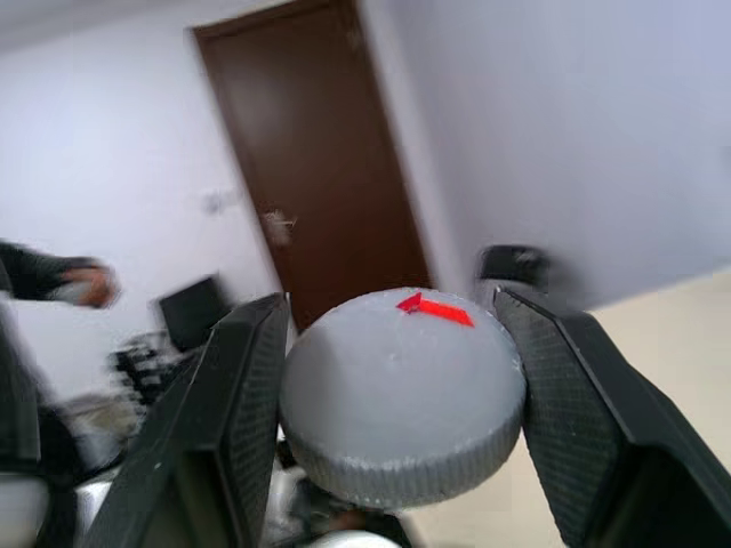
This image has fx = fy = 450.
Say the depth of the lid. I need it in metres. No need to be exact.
0.08 m.

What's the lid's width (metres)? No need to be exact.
0.05 m.

